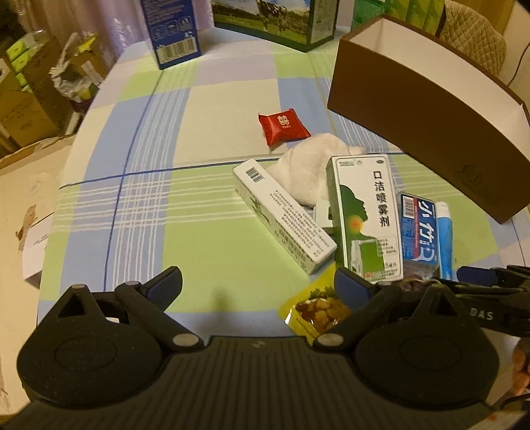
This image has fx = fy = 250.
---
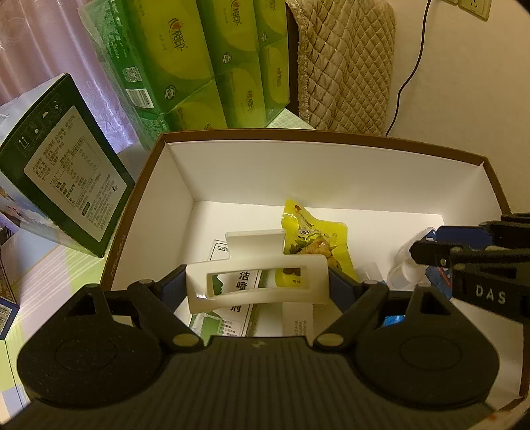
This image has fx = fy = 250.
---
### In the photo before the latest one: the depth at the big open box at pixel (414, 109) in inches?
9.4 in

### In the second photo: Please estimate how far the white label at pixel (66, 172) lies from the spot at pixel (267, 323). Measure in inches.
10.3 in

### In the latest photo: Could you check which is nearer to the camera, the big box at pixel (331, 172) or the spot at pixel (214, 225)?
the big box at pixel (331, 172)

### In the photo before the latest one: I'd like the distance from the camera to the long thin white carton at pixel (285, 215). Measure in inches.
8.6 in

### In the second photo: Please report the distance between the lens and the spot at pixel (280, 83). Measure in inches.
13.9 in

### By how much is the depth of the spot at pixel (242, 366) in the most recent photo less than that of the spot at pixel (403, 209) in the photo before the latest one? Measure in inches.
6.9 in

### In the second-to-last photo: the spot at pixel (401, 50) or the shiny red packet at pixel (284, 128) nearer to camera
the shiny red packet at pixel (284, 128)

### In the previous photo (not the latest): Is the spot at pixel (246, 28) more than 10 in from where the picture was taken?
yes

